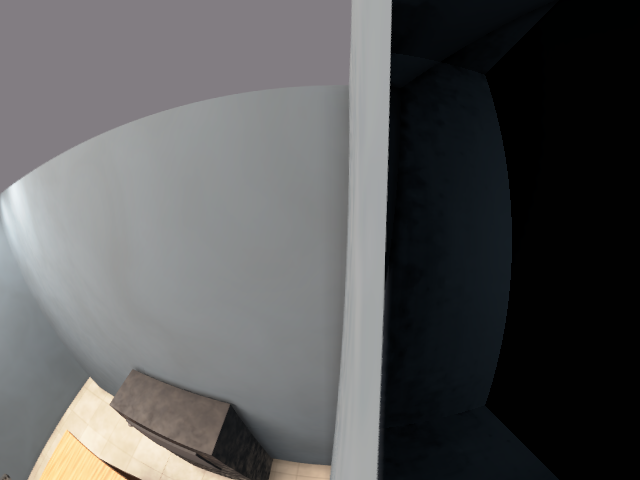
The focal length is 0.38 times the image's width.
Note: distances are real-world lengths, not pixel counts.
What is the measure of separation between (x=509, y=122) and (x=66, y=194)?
2.811 feet

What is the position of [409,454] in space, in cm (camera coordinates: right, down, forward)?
(8.3, 20.0, 15.5)

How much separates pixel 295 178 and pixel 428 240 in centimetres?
21.6

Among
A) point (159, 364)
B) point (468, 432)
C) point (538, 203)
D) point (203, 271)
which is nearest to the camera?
point (538, 203)

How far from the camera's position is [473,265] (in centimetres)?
11.7

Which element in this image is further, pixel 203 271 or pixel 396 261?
pixel 203 271

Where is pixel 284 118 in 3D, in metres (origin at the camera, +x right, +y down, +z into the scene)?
(-0.049, -0.168, 0.308)

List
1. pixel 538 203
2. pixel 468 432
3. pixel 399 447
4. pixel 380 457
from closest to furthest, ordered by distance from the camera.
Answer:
pixel 538 203
pixel 468 432
pixel 399 447
pixel 380 457

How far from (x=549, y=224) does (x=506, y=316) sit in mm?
45

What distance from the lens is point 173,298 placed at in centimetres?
49.5

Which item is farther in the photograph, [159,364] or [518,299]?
[159,364]

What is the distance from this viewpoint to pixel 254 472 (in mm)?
807

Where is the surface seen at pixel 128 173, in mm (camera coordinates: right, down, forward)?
(-377, -131, 365)

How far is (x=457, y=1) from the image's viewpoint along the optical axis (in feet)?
0.170

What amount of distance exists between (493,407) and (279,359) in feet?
1.789

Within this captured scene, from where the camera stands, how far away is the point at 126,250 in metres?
0.452

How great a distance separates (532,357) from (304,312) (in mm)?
426

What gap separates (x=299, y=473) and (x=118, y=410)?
115.5cm

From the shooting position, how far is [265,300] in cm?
45.6

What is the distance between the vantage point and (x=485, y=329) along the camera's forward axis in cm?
9.7

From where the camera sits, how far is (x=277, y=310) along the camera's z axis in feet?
1.524

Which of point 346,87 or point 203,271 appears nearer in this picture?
point 346,87

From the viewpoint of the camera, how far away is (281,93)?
292 millimetres
